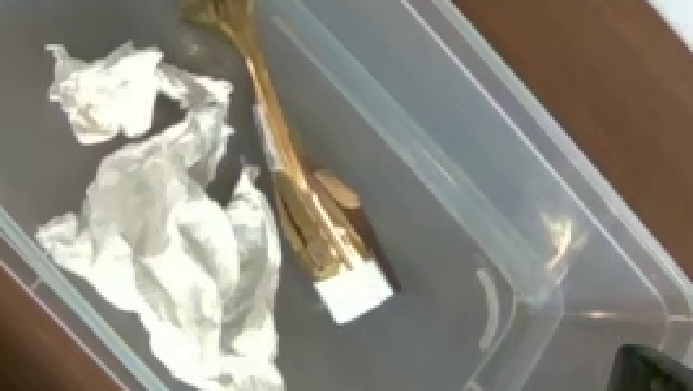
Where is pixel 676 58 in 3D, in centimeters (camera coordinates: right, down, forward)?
(19.2, -8.3, 53.4)

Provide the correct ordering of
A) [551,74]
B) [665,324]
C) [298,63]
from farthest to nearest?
[551,74] → [298,63] → [665,324]

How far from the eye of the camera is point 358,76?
431 millimetres

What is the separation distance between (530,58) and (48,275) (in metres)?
0.289

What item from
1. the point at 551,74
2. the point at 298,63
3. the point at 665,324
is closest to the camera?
the point at 665,324

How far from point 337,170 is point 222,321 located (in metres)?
0.102

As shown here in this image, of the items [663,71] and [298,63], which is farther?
[663,71]

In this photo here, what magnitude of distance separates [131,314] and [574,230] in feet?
0.666

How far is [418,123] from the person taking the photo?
1.430 ft

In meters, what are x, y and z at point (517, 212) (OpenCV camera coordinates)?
(0.081, 0.007, 0.437)

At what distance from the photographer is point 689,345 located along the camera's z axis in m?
0.380

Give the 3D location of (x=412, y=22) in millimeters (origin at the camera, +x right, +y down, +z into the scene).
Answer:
(28, -76, 372)

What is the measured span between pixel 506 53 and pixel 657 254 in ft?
0.486

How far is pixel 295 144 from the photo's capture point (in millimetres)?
385

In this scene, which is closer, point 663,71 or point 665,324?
point 665,324

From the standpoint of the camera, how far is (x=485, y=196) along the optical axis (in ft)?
1.464

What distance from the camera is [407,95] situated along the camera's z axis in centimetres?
42.4

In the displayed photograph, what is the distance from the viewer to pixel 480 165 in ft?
1.399

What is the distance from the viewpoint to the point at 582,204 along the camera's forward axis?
0.388 metres

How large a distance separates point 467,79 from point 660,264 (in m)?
0.111

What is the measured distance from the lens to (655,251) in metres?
0.386

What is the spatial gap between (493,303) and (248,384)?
0.143 metres
